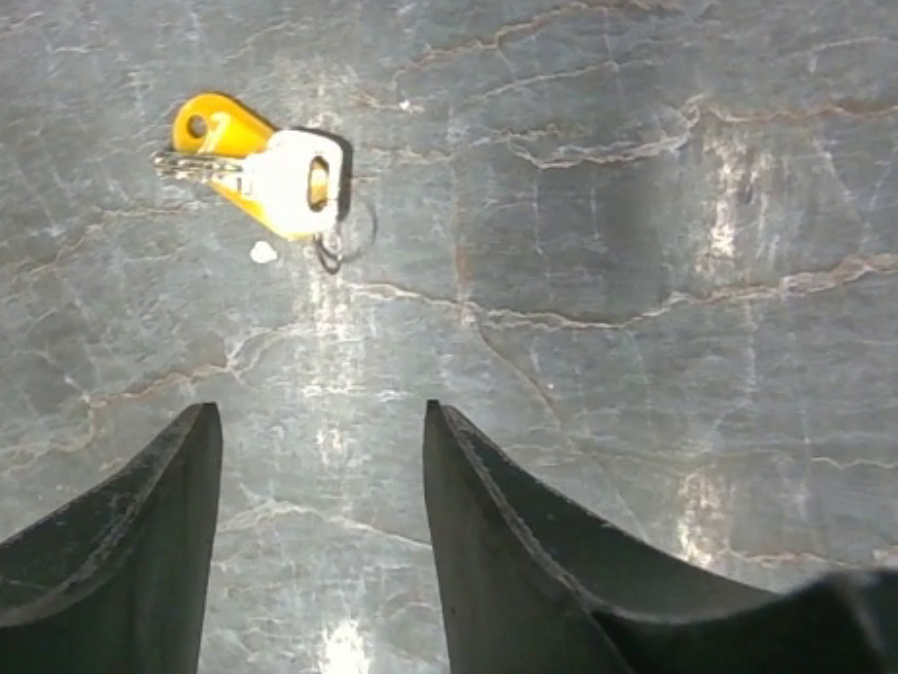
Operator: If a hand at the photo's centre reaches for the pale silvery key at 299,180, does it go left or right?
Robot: left
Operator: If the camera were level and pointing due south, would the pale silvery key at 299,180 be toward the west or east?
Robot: east
